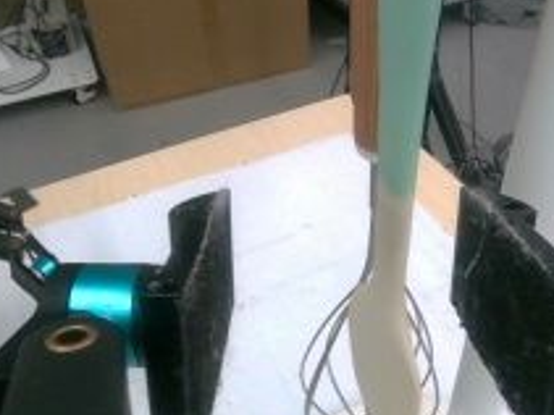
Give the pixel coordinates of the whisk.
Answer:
(334,395)

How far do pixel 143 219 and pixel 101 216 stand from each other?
4.6 centimetres

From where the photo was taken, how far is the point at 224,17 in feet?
6.254

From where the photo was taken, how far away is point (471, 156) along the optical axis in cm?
161.1

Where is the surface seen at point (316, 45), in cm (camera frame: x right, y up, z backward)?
(15.6, 63.8, -226.0)

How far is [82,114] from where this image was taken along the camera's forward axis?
6.468 ft

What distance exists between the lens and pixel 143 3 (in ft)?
5.865

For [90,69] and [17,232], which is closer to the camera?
[17,232]

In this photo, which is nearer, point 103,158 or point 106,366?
point 106,366

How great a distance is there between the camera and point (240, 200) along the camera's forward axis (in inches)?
23.81

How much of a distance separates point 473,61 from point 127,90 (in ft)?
4.149

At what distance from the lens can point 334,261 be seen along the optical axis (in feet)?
1.736

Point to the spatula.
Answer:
(392,355)

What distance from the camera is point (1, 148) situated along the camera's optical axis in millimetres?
1853

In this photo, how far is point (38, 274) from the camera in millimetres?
351

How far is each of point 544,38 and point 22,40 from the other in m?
2.426

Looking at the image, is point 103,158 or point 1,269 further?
point 103,158

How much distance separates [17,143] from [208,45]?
2.319 feet

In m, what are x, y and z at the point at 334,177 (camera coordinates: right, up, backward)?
(0.063, 0.033, -0.624)
